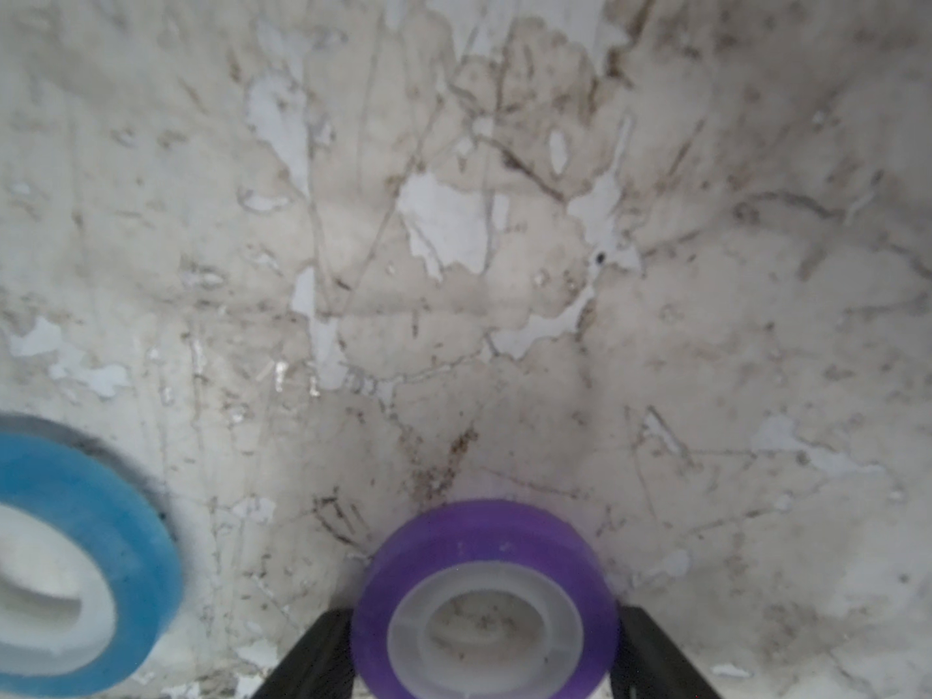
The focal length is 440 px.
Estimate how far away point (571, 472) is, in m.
0.09
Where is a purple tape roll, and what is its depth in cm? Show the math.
Location: (478, 672)
Edge pixels: (353, 619), (617, 619)
Span in pixels = 617 - 353 = 264 px
Physical span ~ 5.1 cm
Depth = focal length * physical span / span in pixels = 440 * 5.1 / 264 = 8.5 cm
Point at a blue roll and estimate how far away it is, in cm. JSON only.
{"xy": [4, 487], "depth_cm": 7.5}
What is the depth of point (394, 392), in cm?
7.8
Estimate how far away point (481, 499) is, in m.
0.09
